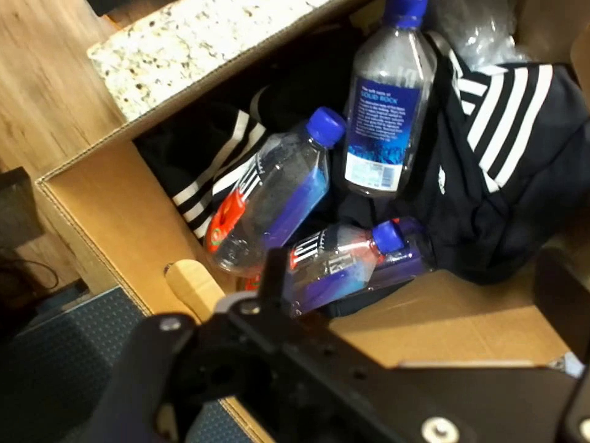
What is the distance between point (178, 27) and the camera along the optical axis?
1.672 ft

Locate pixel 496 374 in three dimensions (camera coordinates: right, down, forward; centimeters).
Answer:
(4.3, 3.2, 9.2)

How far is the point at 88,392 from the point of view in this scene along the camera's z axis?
1.566 meters

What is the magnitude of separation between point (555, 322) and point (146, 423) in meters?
0.126

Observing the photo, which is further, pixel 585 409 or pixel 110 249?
pixel 110 249

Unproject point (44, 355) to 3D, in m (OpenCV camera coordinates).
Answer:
(-0.769, 0.415, 1.461)

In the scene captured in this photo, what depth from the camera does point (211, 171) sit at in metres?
0.470

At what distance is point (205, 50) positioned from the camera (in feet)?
1.695

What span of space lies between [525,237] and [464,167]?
0.088m

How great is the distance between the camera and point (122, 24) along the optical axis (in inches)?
52.99

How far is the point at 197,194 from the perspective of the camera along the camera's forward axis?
1.557 ft

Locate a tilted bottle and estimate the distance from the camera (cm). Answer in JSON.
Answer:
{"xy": [286, 191], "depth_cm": 38.9}

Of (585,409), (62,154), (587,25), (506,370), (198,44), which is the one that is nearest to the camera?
(585,409)

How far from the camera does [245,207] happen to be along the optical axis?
403 mm

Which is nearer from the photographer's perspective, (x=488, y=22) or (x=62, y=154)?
(x=488, y=22)

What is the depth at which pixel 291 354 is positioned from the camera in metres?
0.091

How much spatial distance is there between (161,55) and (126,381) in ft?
1.619

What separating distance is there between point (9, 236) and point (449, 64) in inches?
59.61
